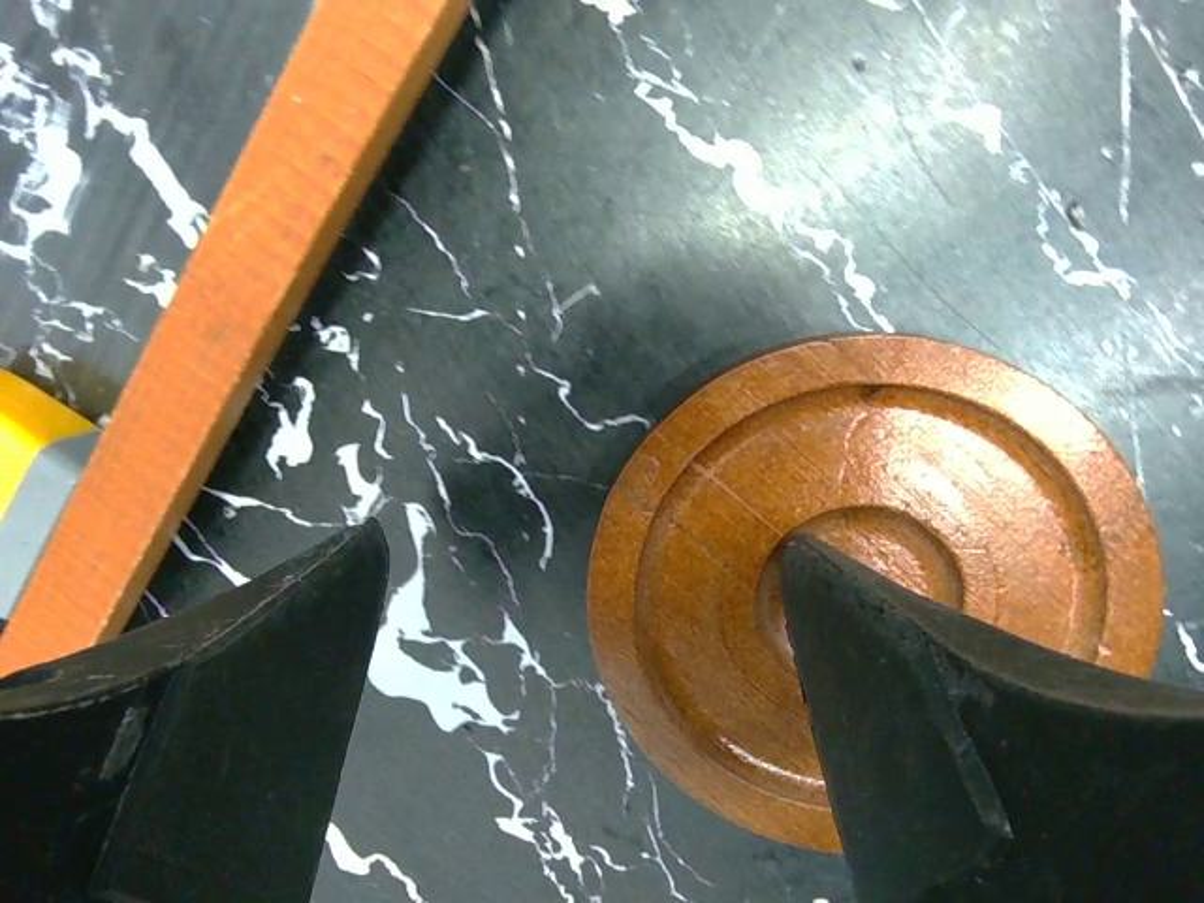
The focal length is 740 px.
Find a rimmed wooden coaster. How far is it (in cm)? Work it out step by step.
Position in the image: (917, 452)
Edge pixels: (617, 703), (1098, 432)
Span in pixels = √((1098 − 617)² + (703 − 432)²) = 552 px
Real span ≈ 10.6 cm
Depth = focal length × real span ÷ span in pixels = 740 × 10.6 ÷ 552 = 14.2 cm
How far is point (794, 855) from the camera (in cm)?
17.0
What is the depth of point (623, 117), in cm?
14.4
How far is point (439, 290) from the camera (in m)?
0.156
